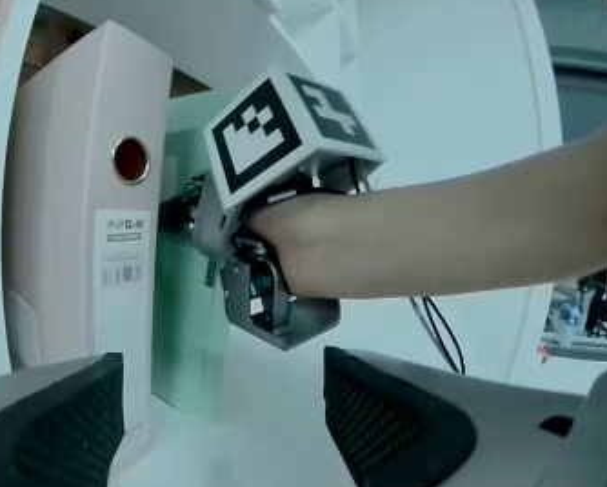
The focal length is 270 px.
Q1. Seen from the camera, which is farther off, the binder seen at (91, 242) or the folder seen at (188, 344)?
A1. The folder, I'd say.

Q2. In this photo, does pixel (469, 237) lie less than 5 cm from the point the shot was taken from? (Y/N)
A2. N

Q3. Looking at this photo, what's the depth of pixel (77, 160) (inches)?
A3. That's 4.4 in.

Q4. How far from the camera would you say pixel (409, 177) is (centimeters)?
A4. Close to 118.1 cm.

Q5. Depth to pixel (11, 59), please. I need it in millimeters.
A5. Estimated at 76 mm.

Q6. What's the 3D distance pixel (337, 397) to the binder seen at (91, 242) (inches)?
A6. My estimate is 5.4 in.

